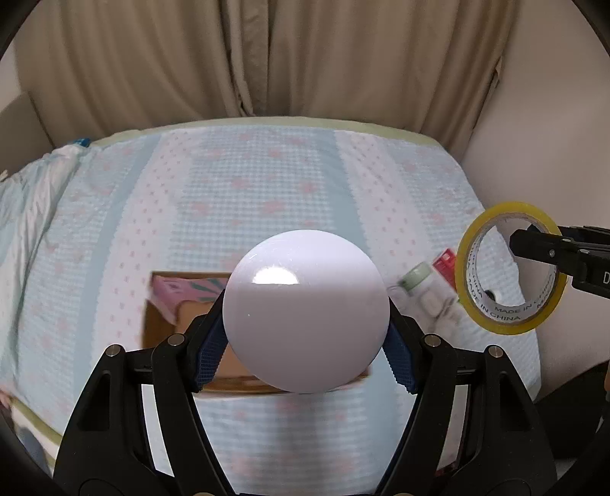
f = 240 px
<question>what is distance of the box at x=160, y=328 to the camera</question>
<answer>Depth: 0.295 meters.</answer>
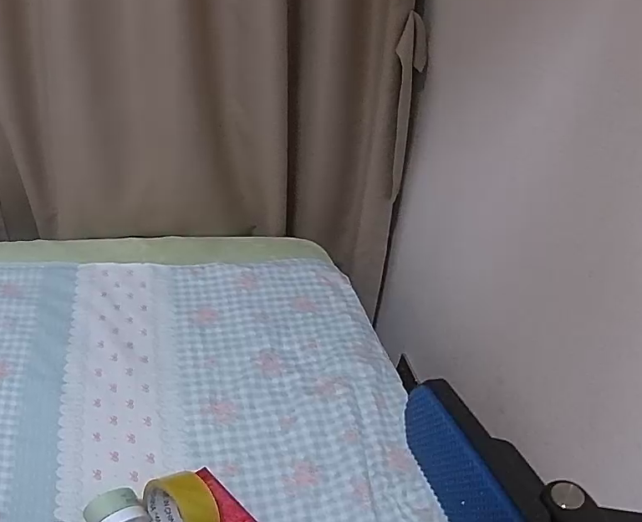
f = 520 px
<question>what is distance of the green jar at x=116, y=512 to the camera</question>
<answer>Depth: 0.474 meters.</answer>
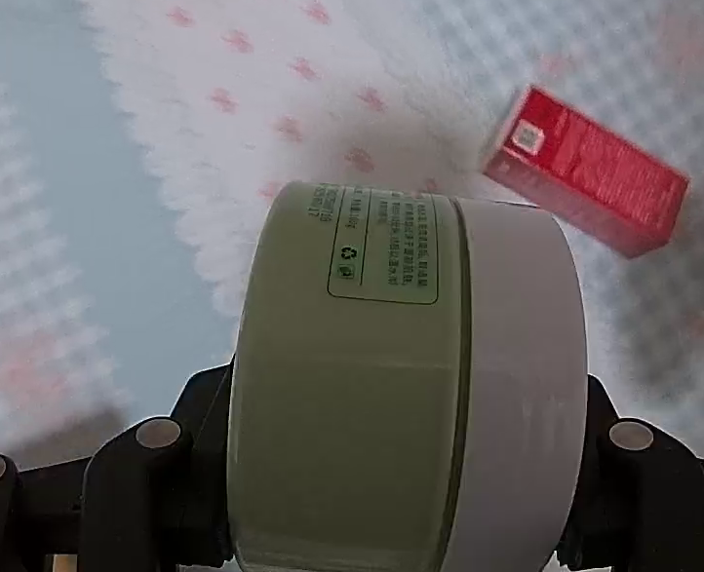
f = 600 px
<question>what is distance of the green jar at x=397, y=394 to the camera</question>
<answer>Depth: 0.076 meters.</answer>
